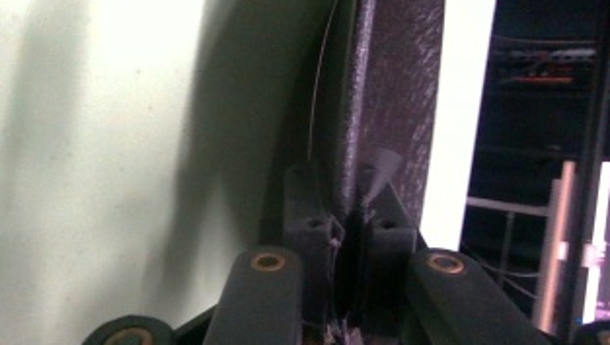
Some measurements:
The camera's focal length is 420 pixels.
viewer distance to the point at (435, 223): 38 centimeters
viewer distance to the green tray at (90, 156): 10 centimeters
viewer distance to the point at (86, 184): 10 centimeters
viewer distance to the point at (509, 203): 175 centimeters
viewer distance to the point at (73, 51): 9 centimeters
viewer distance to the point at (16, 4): 8 centimeters
